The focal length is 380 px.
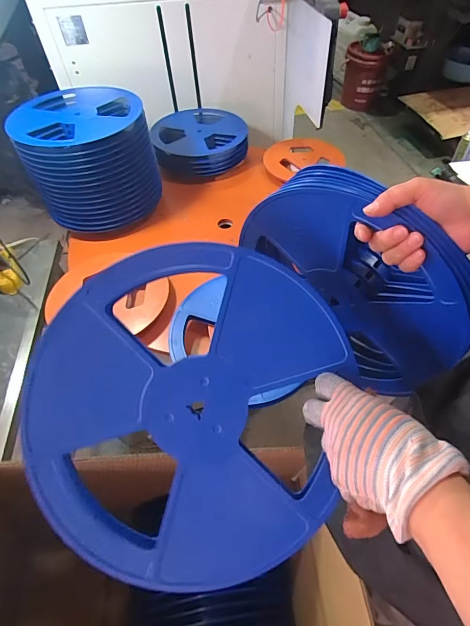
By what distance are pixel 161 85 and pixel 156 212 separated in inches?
20.67

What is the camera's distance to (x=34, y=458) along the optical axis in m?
0.399

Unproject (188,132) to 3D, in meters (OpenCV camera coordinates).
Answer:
(-0.147, -0.583, 1.166)

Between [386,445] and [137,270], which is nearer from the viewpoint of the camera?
[386,445]

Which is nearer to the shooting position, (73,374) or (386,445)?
(386,445)

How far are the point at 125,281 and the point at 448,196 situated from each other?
31.5 cm

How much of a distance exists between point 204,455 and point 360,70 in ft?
8.836

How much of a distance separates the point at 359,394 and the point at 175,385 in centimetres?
17.4

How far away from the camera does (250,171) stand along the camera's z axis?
1.203 m

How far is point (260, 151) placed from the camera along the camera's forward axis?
1.264 metres

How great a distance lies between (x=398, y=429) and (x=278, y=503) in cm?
14.5

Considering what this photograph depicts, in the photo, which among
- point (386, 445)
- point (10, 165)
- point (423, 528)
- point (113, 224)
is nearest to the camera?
point (423, 528)

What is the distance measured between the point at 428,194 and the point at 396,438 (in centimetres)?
21.6

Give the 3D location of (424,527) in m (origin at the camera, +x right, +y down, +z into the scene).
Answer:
(0.136, 0.151, 0.280)

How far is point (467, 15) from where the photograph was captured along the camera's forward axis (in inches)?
75.93

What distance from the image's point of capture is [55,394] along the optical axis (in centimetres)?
40.8

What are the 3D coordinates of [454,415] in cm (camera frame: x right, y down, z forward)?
(21.6, 9.8, 36.8)

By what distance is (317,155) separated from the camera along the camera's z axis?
1204 mm

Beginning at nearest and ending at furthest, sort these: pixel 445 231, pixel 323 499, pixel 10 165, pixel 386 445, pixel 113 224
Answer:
pixel 386 445, pixel 445 231, pixel 323 499, pixel 113 224, pixel 10 165

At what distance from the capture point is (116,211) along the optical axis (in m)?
1.018

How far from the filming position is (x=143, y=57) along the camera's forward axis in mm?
1154

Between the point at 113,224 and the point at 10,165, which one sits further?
the point at 10,165

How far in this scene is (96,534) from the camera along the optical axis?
39.5cm
